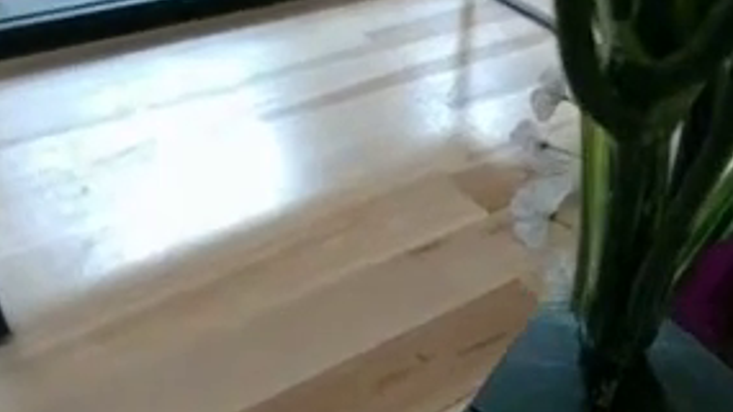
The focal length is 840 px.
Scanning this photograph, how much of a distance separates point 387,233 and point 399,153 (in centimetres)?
7.0

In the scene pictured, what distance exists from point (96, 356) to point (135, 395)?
2.7 centimetres

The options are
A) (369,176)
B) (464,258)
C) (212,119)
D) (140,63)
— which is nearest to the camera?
(464,258)

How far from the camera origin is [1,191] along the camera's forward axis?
0.437m

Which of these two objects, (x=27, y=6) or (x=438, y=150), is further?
(x=27, y=6)

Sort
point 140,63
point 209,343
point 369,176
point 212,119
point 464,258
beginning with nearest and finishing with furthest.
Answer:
point 209,343 < point 464,258 < point 369,176 < point 212,119 < point 140,63

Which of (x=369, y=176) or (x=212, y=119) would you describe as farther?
(x=212, y=119)

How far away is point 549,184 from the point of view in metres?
0.435

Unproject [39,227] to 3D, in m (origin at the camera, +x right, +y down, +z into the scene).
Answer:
(-0.145, 0.010, 0.415)

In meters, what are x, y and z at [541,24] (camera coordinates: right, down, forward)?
(0.129, -0.133, 0.597)

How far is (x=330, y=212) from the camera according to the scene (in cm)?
42.0

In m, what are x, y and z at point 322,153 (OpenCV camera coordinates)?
(-0.021, -0.028, 0.462)

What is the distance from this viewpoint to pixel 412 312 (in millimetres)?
362

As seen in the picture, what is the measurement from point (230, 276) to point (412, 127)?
0.150 meters

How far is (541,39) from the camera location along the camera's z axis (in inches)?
22.71

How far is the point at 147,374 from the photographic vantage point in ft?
1.117

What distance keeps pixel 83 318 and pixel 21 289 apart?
0.034 meters

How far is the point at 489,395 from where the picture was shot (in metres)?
0.078

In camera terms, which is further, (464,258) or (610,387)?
(464,258)

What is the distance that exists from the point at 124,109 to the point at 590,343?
0.440 meters

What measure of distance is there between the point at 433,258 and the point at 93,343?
5.71 inches

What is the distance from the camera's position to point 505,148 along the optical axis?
1.523ft

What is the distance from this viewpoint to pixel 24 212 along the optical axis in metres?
0.424
